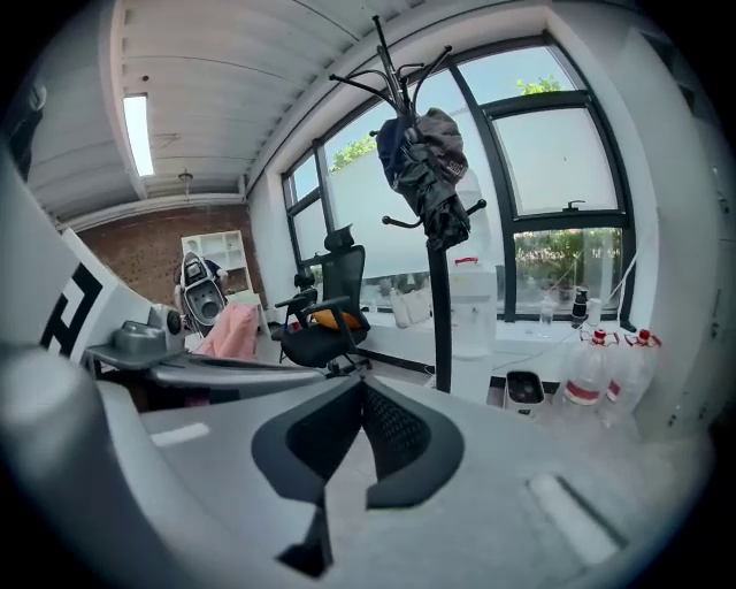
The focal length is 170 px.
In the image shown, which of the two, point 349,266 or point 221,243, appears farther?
point 221,243

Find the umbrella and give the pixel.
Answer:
[430, 191]

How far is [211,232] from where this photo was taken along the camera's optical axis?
234.9cm

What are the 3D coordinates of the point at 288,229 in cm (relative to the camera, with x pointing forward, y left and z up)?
(246.1, 121.6, 95.6)

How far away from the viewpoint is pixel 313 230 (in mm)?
2170

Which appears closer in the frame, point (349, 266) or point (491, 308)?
point (491, 308)

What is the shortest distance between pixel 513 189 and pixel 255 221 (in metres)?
3.477

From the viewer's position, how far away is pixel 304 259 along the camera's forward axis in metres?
2.470

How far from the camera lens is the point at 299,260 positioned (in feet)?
8.250

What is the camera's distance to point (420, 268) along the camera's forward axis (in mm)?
1477

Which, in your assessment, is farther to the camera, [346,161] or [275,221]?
[275,221]

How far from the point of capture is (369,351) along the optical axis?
5.152ft

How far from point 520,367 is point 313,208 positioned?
2.567 m

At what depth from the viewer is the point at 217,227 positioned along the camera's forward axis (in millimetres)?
2426

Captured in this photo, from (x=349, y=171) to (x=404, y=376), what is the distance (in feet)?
6.655

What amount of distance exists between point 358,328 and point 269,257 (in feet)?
7.225

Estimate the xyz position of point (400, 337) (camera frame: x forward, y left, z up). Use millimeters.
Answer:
(1318, -265, -362)

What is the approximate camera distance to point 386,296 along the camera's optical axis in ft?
5.821
